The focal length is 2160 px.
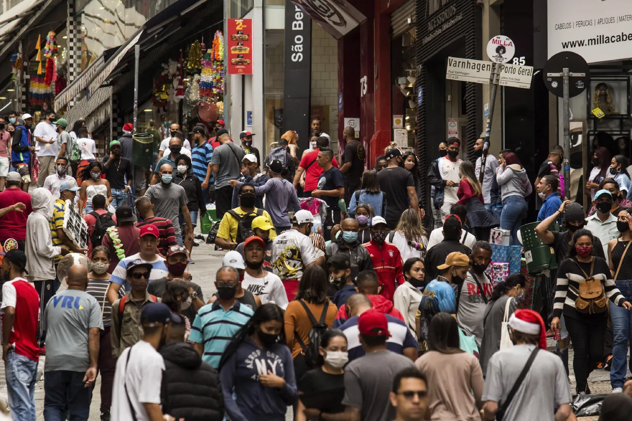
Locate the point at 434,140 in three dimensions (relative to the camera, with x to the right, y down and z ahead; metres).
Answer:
(2.36, -1.38, 42.81)

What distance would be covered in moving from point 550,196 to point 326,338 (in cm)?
1089

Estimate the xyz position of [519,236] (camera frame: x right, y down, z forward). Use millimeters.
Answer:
(2403, 305, 25516)

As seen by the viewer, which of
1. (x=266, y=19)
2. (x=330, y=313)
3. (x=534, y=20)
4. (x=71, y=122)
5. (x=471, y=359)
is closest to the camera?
(x=471, y=359)

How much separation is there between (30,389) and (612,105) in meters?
16.3

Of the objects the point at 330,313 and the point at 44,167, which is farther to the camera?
the point at 44,167

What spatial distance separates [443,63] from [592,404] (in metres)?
24.9

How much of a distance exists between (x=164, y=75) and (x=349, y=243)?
4877cm

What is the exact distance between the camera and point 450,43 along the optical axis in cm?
3797

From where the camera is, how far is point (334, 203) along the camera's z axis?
95.5 feet

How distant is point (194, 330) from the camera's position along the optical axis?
1460cm

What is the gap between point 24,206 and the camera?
82.7 ft

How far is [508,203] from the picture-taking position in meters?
27.8

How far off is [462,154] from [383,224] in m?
21.0

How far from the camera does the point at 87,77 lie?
213 ft

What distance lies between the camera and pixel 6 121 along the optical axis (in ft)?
234

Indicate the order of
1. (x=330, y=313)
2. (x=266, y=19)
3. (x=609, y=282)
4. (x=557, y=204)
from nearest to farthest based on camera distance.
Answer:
(x=330, y=313), (x=609, y=282), (x=557, y=204), (x=266, y=19)

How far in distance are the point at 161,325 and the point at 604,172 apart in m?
16.7

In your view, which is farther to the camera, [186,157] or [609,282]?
[186,157]

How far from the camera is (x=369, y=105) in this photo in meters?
50.1

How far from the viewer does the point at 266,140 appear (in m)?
57.9

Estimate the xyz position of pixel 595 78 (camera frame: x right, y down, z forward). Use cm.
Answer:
(411, -195, 3177)
